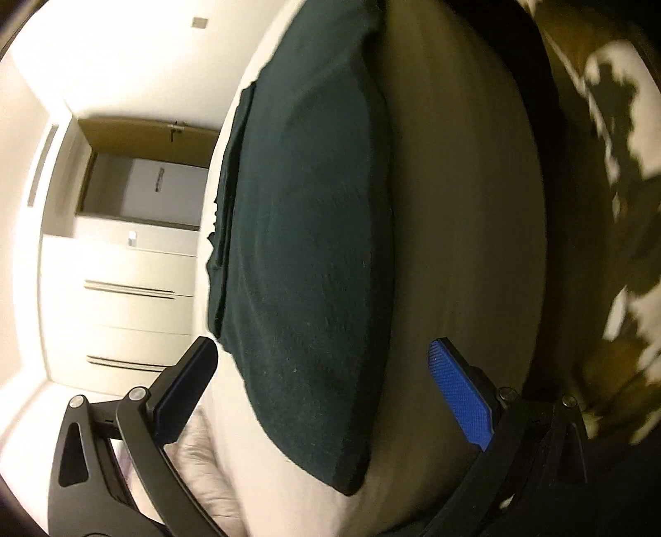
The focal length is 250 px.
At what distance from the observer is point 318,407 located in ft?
0.496

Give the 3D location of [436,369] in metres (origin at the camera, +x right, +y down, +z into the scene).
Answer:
(0.049, 0.044, 0.099)

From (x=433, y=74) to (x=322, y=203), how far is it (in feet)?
0.395

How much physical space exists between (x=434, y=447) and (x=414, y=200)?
141mm

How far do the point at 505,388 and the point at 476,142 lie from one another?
11.6 cm

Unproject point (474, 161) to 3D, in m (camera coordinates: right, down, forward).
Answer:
(0.077, -0.056, 0.105)

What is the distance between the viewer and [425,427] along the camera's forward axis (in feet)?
0.370

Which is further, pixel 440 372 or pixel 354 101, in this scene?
pixel 354 101

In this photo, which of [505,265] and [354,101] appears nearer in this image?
[505,265]

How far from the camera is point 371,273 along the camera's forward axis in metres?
0.132

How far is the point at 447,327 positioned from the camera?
0.378 ft

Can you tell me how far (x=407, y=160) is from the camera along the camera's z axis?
0.459 feet

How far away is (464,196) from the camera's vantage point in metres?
0.111

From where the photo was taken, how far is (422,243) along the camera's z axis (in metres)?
0.131

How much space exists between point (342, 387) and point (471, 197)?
12.7cm

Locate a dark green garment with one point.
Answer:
(305, 206)

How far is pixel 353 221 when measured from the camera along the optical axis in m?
0.142

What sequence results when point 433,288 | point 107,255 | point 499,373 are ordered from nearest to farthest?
point 499,373 < point 433,288 < point 107,255
